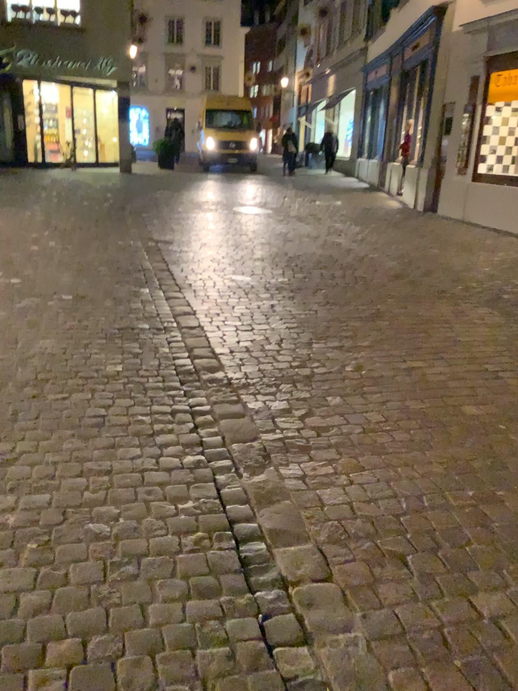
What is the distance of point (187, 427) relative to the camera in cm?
271

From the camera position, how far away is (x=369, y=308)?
4.68 m

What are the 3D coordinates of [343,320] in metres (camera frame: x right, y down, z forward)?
(0.61, -0.18, 4.37)

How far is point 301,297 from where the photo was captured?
16.0 feet

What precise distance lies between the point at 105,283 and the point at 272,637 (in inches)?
147

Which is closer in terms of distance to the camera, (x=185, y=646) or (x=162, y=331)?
(x=185, y=646)

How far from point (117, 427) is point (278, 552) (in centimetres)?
103

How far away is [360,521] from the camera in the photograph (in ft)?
6.96

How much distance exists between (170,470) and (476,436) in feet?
4.61

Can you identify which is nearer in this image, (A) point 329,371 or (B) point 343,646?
(B) point 343,646

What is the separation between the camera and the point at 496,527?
2.12m

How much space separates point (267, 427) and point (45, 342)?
158 cm

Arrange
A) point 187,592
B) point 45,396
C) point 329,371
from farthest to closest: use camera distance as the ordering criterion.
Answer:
point 329,371
point 45,396
point 187,592

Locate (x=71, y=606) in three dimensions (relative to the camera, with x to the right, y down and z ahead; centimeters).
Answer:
(-51, 71, 165)

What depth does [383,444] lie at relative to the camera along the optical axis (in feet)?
8.72

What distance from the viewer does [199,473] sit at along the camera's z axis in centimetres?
237

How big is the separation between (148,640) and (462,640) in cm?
84

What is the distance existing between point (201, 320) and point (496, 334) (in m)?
2.08

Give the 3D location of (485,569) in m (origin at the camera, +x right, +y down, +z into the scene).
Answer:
(0.71, 0.71, 1.91)

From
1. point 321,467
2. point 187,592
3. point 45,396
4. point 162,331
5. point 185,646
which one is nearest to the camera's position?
point 185,646

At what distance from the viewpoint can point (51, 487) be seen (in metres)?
2.18

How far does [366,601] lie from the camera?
1766 mm

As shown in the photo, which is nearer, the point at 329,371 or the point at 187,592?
the point at 187,592
